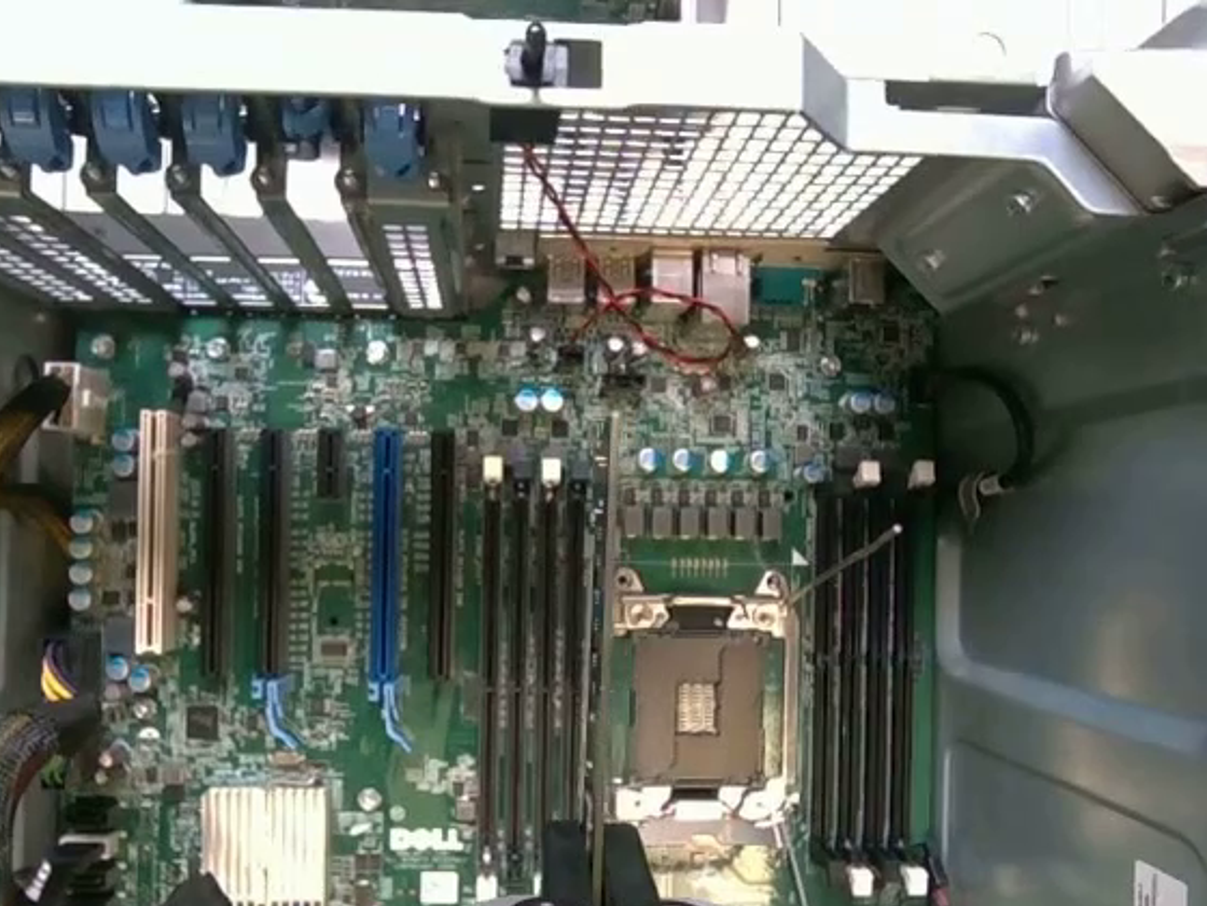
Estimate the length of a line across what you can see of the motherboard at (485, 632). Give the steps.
Real size ≈ 30.6 cm
Edges: (107, 671), (931, 587)
Size in pixels = sqrt((931 - 107)^2 + (671 - 587)^2) = 828 px
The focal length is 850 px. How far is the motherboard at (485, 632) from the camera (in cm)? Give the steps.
Distance from the camera = focal length * real size / size in pixels = 850 * 30.6 / 828 = 31.4 cm
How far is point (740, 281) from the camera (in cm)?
29.1
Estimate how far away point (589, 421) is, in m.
0.319
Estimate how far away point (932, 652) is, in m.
0.322
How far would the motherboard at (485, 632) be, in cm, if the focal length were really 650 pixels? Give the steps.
Distance from the camera = focal length * real size / size in pixels = 650 * 30.6 / 828 = 24.0 cm
